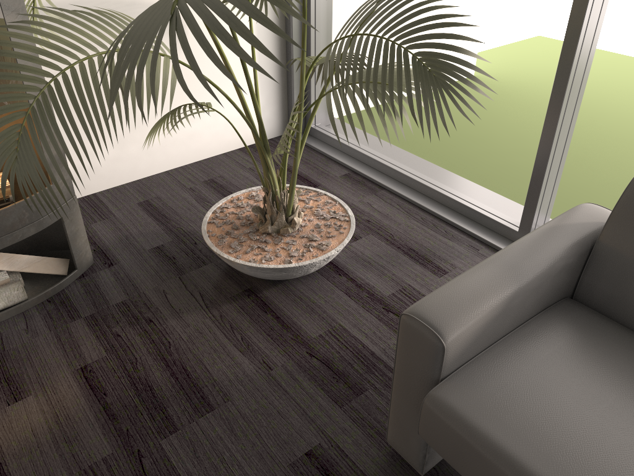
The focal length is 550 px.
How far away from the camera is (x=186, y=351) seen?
1.89 metres

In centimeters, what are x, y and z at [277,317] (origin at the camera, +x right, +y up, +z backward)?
(-15, -37, -203)

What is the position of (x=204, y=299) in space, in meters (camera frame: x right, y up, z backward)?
(-0.43, -0.32, -2.11)

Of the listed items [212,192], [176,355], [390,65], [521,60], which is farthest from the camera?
[521,60]

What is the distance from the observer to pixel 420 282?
7.22 feet

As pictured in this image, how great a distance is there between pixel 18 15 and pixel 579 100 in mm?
1988

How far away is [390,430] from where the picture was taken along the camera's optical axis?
1.50 m

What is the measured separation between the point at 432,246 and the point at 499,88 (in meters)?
2.25

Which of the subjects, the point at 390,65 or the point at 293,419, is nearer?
the point at 390,65

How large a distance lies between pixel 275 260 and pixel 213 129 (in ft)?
4.33

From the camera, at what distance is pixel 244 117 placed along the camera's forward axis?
75.6 inches

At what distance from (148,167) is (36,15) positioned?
1444 mm

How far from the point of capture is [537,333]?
4.58ft

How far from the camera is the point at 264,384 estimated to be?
1.77 m

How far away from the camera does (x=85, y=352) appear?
6.16 ft

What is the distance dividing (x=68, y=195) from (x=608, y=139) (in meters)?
3.05

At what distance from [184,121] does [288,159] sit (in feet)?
1.99

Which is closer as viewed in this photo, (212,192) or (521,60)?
(212,192)

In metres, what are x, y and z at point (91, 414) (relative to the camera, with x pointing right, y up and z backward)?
(-0.68, -0.60, -1.67)

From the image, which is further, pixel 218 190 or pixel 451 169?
pixel 451 169

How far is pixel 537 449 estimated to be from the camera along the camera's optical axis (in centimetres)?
110

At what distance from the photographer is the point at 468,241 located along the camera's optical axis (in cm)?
245

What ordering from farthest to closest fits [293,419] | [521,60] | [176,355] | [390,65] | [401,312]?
1. [521,60]
2. [401,312]
3. [176,355]
4. [293,419]
5. [390,65]
